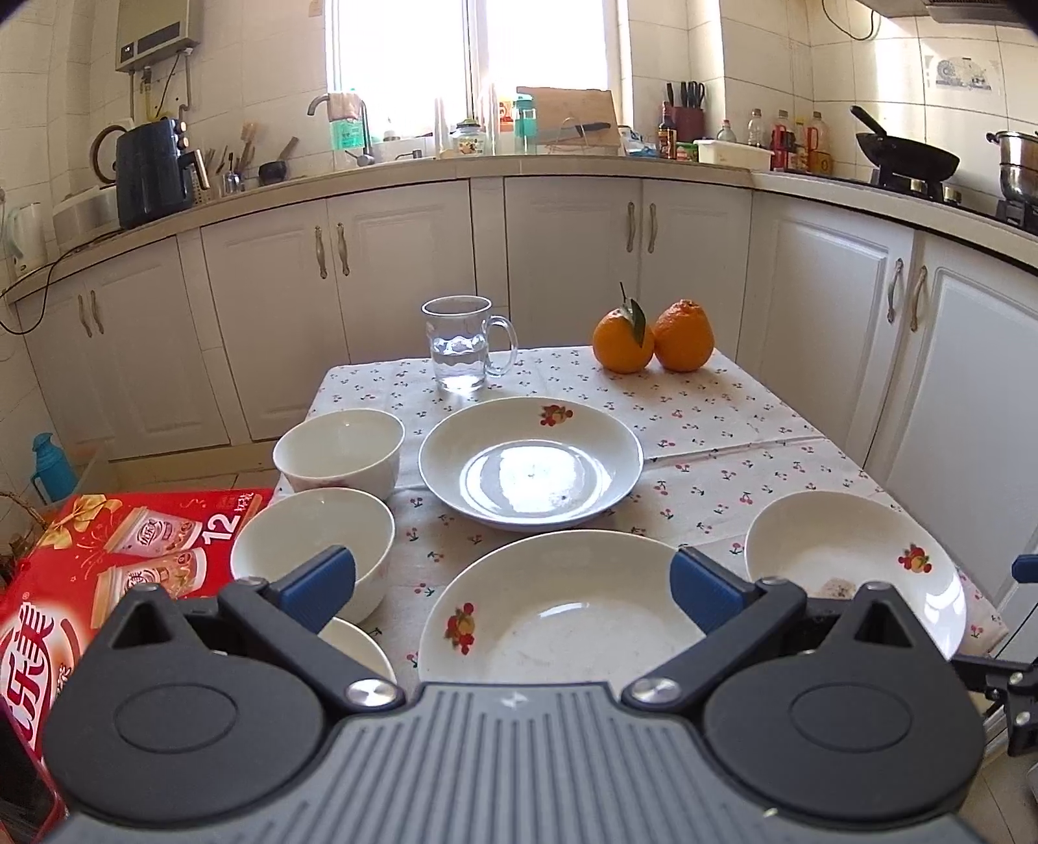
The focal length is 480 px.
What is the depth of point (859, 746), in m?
0.039
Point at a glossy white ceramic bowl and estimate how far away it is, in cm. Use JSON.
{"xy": [351, 446], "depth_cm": 41.2}
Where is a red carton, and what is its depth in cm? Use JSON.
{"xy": [106, 543], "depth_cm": 36.1}
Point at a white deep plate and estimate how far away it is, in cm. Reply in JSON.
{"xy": [527, 464], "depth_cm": 42.9}
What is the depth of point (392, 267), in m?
1.185
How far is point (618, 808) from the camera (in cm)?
3.9
